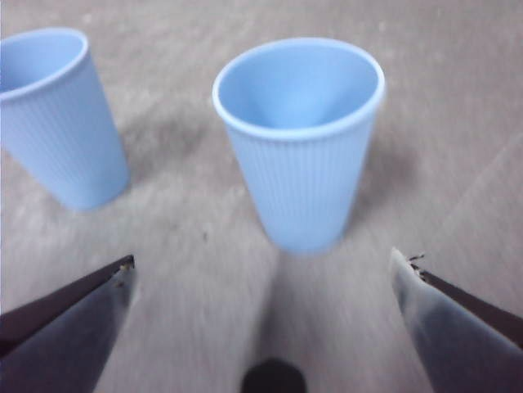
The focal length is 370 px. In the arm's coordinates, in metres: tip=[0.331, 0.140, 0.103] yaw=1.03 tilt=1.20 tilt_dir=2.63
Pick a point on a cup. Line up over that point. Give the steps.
Cup: pixel (297, 100)
Going straight down, the gripper lands at: (277, 368)
Error right in the picture ≈ 0.017 m
Error up in the picture ≈ 0.123 m
Picture right, in the arm's axes = (cos(yaw), sin(yaw)) = (cos(1.03), sin(1.03)) = (0.515, 0.857)
Picture up, in the arm's axes = (-sin(yaw), cos(yaw)) = (-0.857, 0.515)
Move = error right * picture right + error up * picture up = 0.017 * (0.515, 0.857) + 0.123 * (-0.857, 0.515) = (-0.097, 0.078) m
Target = tip + move = (0.331, 0.140) + (-0.097, 0.078) = (0.234, 0.218) m
Length of the move = sqrt((-0.097)^2 + 0.078^2) = 0.124 m
Lined up to begin with (within 0.02 m)? 0.124 >= 0.02, so no
